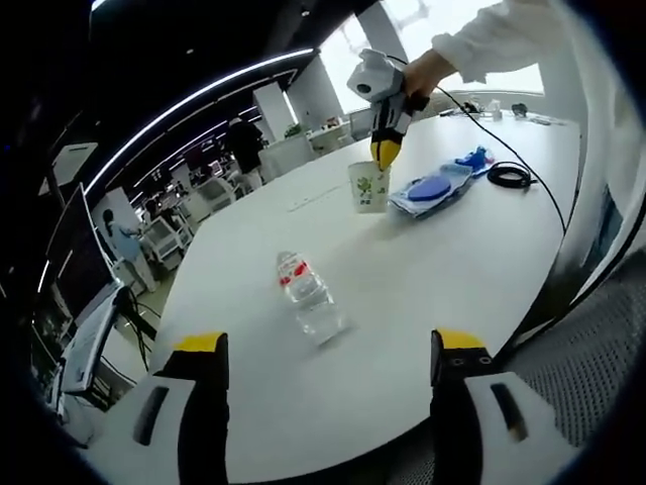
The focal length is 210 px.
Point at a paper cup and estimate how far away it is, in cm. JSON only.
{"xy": [368, 182], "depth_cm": 32.1}
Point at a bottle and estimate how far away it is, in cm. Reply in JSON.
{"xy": [319, 317], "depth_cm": 22.2}
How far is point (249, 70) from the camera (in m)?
3.121
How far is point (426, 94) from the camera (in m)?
0.276
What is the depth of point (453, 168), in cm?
41.1
